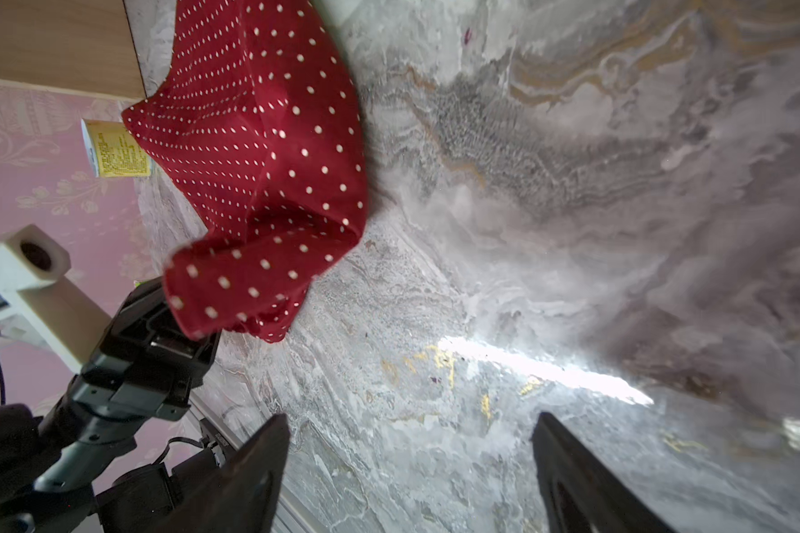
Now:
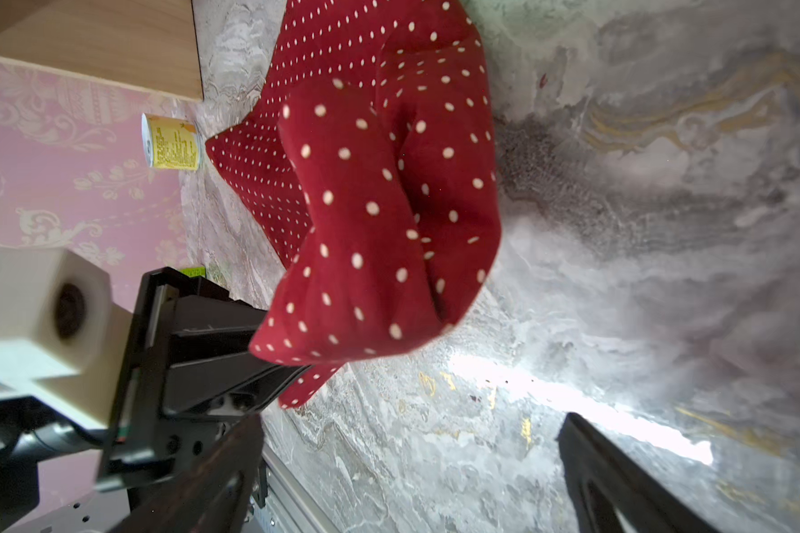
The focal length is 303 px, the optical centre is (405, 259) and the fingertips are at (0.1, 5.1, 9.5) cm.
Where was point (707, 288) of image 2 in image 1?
[641, 238]
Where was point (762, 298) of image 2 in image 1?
[693, 242]
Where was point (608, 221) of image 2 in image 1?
[542, 180]
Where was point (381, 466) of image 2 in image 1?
[357, 459]
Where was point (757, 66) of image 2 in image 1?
out of view
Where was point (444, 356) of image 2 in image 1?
[402, 340]
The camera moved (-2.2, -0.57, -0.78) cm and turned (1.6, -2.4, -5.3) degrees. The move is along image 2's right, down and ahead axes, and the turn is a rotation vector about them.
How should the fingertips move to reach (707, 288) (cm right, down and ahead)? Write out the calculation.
Same point in image 1: (641, 238)
Lens distortion: small
Corrected for the turn = (641, 238) rotated by (-1.6, 2.4, 5.3) degrees = (663, 269)
Shift in x = 663 − 707 = -44 px
Pixels from centre = 663 − 405 = 258 px
Depth = (focal length × move right − pixels from centre × move ahead) / shift = (303 × (-2.2) − 258 × (-0.78)) / (-44) = (-666.6 − (-201.24)) / (-44) = -465.36 / (-44) = 10.6 cm
Right of the camera = (x − centre x) × depth / focal length = (707 − 405) × 10.6 / 303 = 10.6 cm
Down from the camera = (y − centre y) × depth / focal length = (288 − 259) × 10.6 / 303 = 1.0 cm
Offset = (right, down, depth) − fingertips = (10.6, 1.0, 10.6) − (0.1, 5.1, 9.5) = (10.5, -4.1, 1.1) cm
Between the fingers? no
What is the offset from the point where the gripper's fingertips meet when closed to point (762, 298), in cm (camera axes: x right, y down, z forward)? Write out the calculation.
Same point in image 1: (693, 242)
Lens distortion: small
Corrected for the turn = (693, 242) rotated by (-1.6, 2.4, 5.3) degrees = (718, 278)
Shift in x = 718 − 762 = -44 px
Pixels from centre = 718 − 405 = 313 px
Depth = (focal length × move right − pixels from centre × move ahead) / shift = (303 × (-2.2) − 313 × (-0.78)) / (-44) = (-666.6 − (-244.14)) / (-44) = -422.46 / (-44) = 9.6 cm
Right of the camera = (x − centre x) × depth / focal length = (762 − 405) × 9.6 / 303 = 11.3 cm
Down from the camera = (y − centre y) × depth / focal length = (298 − 259) × 9.6 / 303 = 1.2 cm
Offset = (right, down, depth) − fingertips = (11.3, 1.2, 9.6) − (0.1, 5.1, 9.5) = (11.2, -3.9, 0.1) cm
Between the fingers? no
